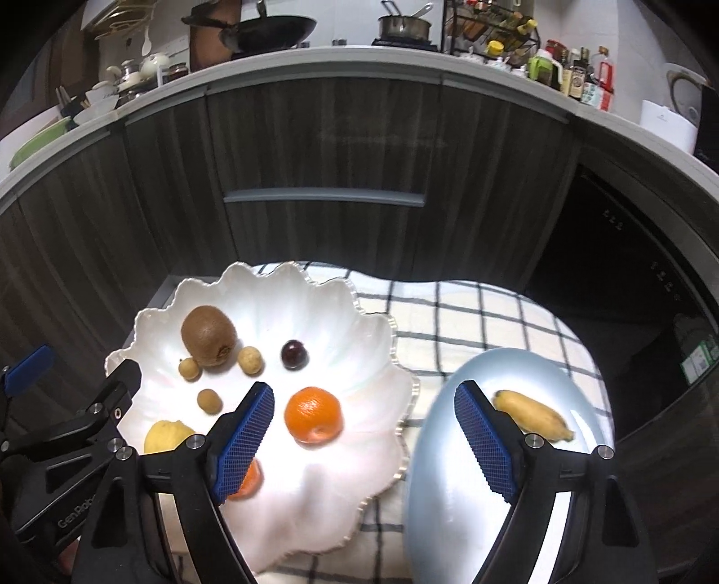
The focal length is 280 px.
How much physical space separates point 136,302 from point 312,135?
2.807 ft

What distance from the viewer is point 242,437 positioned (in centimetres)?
8.0

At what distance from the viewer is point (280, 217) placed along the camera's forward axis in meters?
0.769

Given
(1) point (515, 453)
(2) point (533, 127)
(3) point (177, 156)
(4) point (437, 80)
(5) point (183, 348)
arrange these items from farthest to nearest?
(3) point (177, 156) → (2) point (533, 127) → (4) point (437, 80) → (5) point (183, 348) → (1) point (515, 453)

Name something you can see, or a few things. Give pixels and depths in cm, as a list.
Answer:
- mandarin (313,414): 19.8 cm
- small banana (535,416): 21.3 cm
- white scalloped dish (360,342): 25.9 cm
- pale blue plate (450,494): 19.0 cm
- checked cloth (485,315): 33.9 cm

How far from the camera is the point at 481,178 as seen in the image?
632 mm

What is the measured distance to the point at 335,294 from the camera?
0.275 m

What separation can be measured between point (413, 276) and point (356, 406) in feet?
2.351

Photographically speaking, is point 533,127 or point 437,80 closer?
point 437,80

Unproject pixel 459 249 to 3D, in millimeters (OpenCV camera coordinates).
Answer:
(293, -184, 809)

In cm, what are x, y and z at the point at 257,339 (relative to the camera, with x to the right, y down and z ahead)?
(-11.8, 3.4, 29.0)

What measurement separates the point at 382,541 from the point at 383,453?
0.287 ft

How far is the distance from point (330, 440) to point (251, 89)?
75.1 centimetres

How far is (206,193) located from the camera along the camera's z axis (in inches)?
27.76

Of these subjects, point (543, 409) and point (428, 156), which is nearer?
point (543, 409)

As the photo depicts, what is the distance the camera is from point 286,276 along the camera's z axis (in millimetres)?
287

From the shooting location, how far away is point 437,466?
0.669 ft

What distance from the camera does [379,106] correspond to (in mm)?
526
